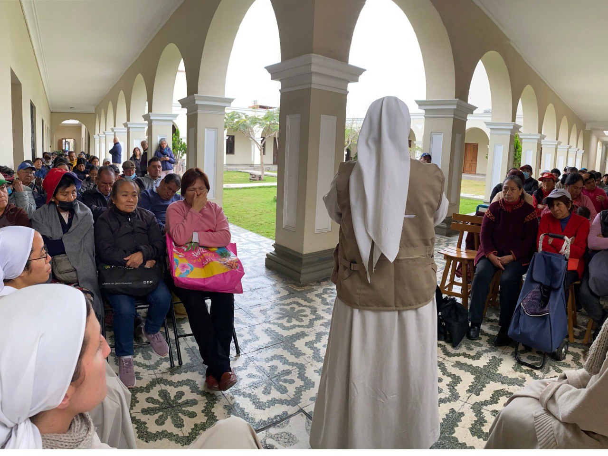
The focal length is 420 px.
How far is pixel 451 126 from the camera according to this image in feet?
26.8

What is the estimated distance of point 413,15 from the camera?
25.3ft

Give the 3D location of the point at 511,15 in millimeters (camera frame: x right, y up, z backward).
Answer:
(4565, 4669, -9266)

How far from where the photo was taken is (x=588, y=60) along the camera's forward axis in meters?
11.9

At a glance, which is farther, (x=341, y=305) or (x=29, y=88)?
(x=29, y=88)

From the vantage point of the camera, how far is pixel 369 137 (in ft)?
6.76

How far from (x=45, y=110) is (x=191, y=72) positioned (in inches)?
555

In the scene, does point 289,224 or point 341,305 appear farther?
point 289,224

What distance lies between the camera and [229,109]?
31109 mm

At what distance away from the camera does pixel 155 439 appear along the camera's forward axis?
2459mm

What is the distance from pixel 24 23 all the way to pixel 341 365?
418 inches

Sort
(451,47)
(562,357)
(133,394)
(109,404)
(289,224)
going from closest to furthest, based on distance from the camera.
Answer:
(109,404)
(133,394)
(562,357)
(289,224)
(451,47)

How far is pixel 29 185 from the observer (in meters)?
6.00

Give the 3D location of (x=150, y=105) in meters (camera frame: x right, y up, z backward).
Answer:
(-4.05, 3.24, -11.16)

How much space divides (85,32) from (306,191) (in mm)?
9180

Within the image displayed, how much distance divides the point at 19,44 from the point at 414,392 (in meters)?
9.82

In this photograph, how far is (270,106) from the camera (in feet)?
116

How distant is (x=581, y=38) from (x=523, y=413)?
11.4 metres

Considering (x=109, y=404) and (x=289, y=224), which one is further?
(x=289, y=224)

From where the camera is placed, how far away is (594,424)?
162 cm

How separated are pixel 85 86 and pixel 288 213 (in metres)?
17.2

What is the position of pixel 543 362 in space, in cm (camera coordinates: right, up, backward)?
(193, -109, -340)

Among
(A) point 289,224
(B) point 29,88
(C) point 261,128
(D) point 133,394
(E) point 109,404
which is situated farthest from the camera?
(C) point 261,128
